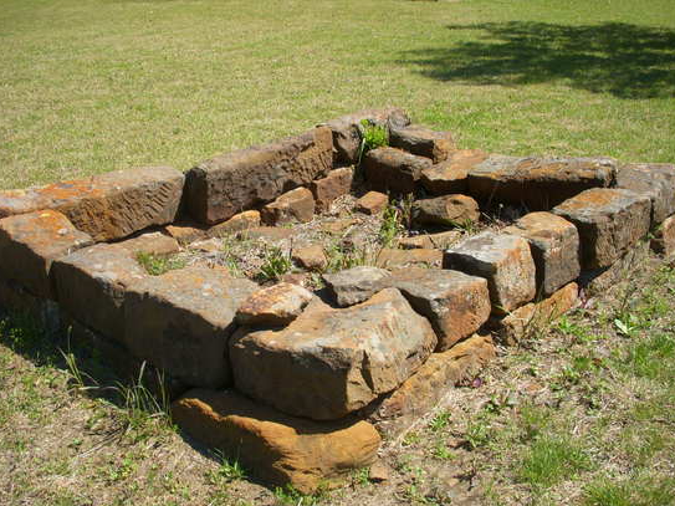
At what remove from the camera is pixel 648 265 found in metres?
5.22

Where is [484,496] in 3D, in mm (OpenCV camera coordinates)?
(670, 1113, 3147)

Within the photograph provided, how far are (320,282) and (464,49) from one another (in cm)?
1069

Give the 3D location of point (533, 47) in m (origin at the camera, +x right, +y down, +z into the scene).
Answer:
(4.03, -4.21, 14.07)

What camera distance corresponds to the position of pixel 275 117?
9778mm

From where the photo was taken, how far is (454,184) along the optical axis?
5.92 meters

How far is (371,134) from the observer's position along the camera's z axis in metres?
6.64

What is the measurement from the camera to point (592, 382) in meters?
3.91

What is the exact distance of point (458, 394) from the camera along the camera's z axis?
3.87m

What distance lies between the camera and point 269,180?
594 cm

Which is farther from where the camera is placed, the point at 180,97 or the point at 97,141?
the point at 180,97

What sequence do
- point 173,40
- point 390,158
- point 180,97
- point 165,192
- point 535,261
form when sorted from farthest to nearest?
point 173,40 → point 180,97 → point 390,158 → point 165,192 → point 535,261

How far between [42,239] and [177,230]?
3.96 ft

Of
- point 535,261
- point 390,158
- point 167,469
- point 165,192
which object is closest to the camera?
point 167,469

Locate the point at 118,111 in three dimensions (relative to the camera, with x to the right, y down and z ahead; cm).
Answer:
(-333, -216, 1054)

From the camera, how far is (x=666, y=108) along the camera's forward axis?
9826 mm

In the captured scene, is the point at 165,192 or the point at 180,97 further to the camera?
the point at 180,97

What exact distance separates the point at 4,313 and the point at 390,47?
1127 centimetres

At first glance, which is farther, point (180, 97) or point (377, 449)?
point (180, 97)

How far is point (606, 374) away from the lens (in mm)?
3973

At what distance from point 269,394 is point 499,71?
10.2 metres

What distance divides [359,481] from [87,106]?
30.5 feet

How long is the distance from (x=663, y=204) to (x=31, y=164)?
687 centimetres
